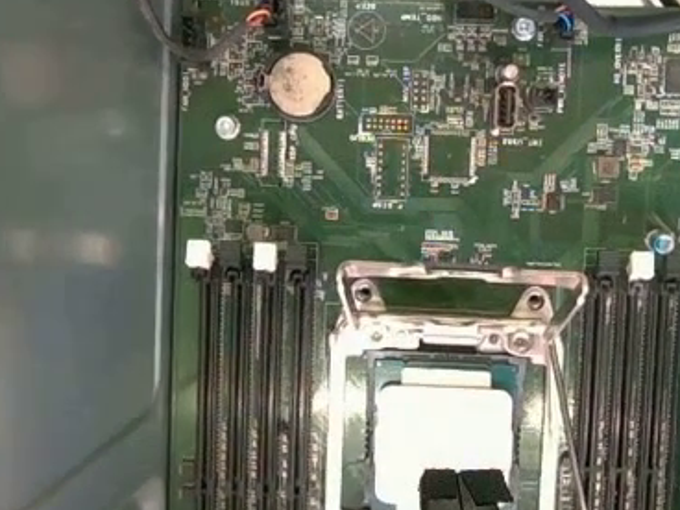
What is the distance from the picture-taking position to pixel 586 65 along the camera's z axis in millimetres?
227

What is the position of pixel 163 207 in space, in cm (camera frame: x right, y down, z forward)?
(-5.6, -1.5, 24.0)

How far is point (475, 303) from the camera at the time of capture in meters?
0.238

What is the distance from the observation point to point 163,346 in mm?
246

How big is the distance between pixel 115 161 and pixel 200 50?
4.6 cm

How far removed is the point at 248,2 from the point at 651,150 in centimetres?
14.0

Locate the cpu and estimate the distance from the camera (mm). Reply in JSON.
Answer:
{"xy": [438, 435], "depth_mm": 235}

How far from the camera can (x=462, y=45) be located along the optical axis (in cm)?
23.2

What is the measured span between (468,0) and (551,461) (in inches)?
6.02

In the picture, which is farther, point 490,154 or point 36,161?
point 490,154

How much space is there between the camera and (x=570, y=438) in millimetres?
236

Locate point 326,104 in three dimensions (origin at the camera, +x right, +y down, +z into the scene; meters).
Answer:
(-0.004, -0.049, 0.237)

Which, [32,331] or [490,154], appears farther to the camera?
[490,154]

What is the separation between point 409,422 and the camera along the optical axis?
23.6cm

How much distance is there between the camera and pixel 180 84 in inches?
9.60

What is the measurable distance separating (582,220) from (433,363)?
0.067 m

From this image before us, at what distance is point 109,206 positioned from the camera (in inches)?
8.05

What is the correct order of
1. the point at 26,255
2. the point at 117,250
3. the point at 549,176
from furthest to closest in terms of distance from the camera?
the point at 549,176, the point at 117,250, the point at 26,255
